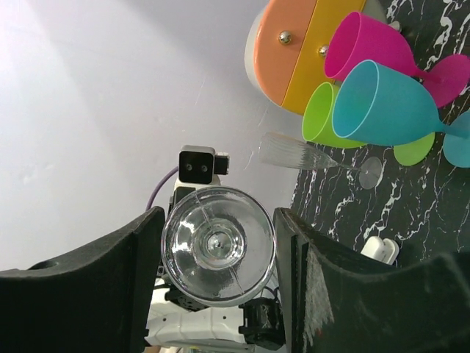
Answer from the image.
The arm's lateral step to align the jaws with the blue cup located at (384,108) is 15.5 centimeters to the right.
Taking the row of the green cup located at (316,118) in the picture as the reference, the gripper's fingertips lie below it.
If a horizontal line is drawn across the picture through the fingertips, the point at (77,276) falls below it.
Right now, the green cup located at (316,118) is 32.6 centimeters from the gripper tips.
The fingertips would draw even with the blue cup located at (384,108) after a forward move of 14.6 centimeters.
